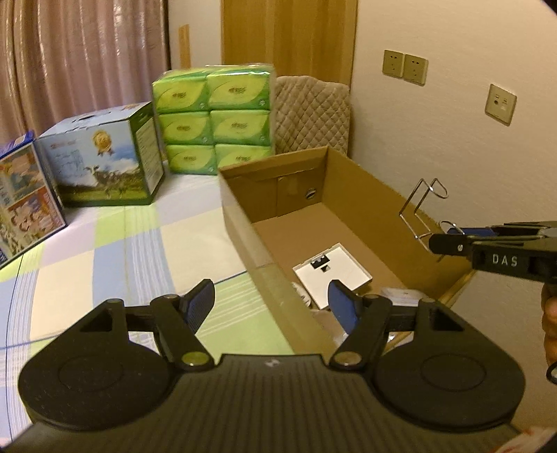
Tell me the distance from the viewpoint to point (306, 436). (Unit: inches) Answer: 1.5 inches or so.
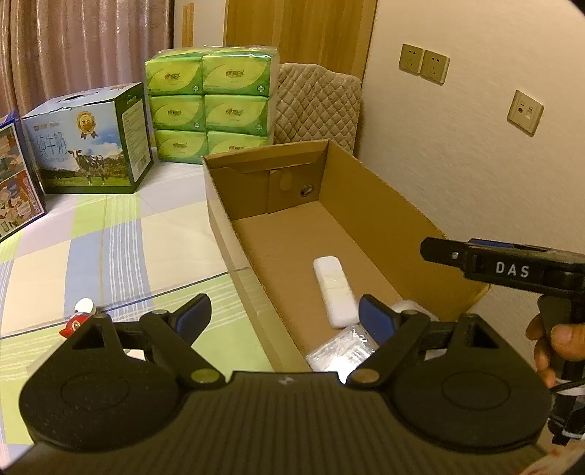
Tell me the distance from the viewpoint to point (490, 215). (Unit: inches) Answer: 23.3 inches or so.
